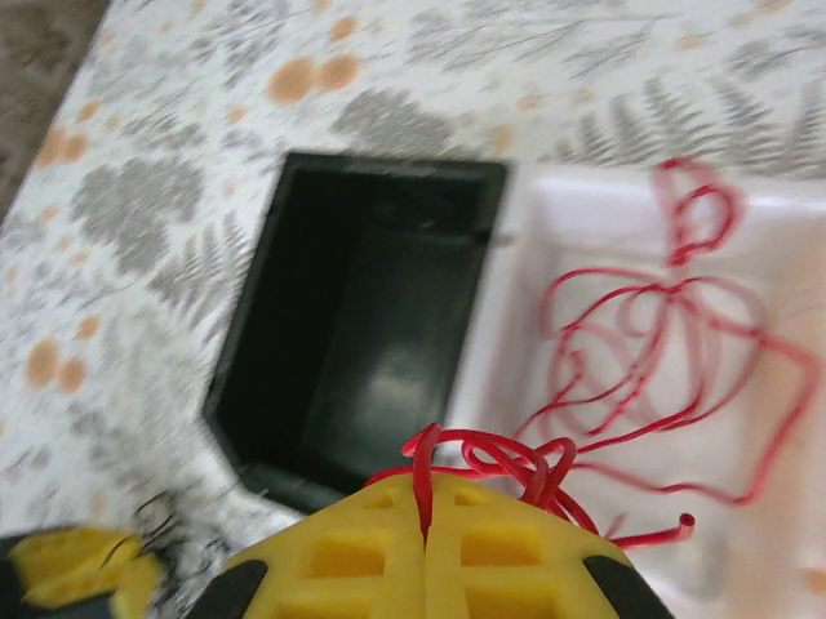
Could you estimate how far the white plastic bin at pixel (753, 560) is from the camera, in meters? 0.182 meters
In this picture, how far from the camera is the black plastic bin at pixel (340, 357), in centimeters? 30.3 centimeters
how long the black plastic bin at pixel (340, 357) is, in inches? 7.1 inches
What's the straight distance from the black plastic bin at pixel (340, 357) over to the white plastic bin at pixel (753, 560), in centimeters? 21.7 centimeters
